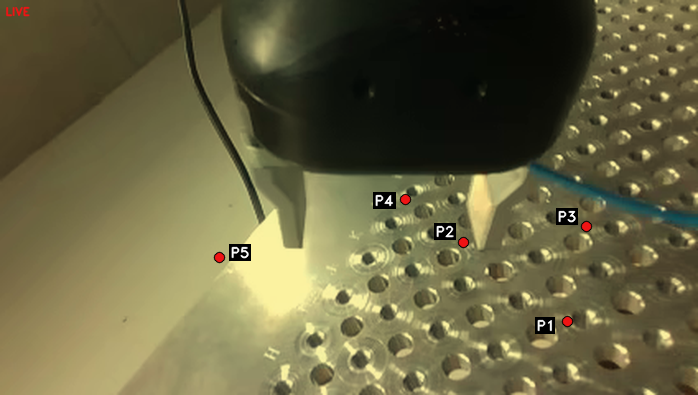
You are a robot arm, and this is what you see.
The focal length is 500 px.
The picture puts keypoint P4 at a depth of 8.5 inches.
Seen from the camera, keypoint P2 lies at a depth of 7.5 inches.
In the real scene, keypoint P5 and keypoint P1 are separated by 45.8 inches, point to point.
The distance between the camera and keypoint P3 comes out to 7.1 inches.
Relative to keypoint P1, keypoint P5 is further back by 42.9 inches.
